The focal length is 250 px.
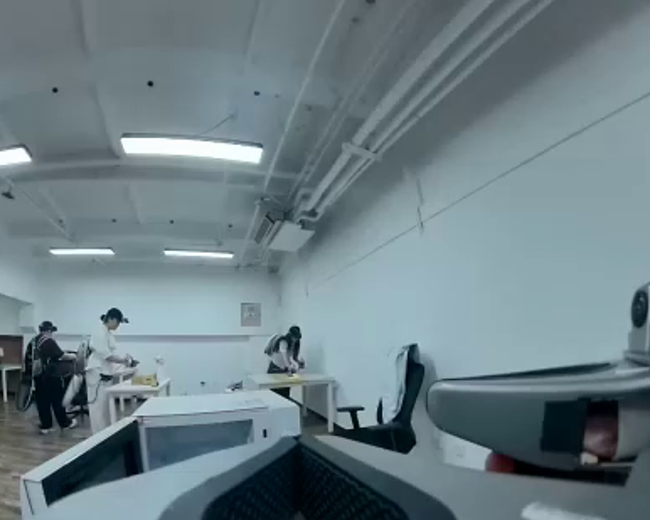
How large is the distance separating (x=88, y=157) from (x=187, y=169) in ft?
4.450

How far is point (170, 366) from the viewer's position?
4174 millimetres

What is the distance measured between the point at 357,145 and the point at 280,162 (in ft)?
4.894

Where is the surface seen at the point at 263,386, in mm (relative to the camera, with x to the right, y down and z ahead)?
(-732, 1528, 2759)

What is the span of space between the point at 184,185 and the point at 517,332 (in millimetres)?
4074

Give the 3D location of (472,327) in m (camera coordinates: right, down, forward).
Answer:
(1.063, 0.439, 1.676)

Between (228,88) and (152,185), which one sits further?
(152,185)

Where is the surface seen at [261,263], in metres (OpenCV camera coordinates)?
(-1.417, 0.052, 5.657)

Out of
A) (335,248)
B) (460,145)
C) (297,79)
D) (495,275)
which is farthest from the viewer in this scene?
(335,248)

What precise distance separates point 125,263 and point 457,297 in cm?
573.2

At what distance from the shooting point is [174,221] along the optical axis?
412.5 centimetres

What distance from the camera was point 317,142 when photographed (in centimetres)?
287.2

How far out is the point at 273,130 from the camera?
9.415 ft

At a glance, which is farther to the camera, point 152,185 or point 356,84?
point 152,185

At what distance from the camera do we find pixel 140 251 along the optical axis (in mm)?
4430

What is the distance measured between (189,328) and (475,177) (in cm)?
516.7

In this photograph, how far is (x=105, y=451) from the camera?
26.8cm

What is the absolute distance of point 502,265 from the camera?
155.4cm

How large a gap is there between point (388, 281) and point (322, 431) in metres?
2.274

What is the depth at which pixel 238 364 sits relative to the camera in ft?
15.804

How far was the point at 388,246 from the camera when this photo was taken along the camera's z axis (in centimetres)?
265.1

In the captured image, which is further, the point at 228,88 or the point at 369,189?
the point at 369,189

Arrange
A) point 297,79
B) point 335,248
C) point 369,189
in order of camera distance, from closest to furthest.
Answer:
point 297,79
point 369,189
point 335,248
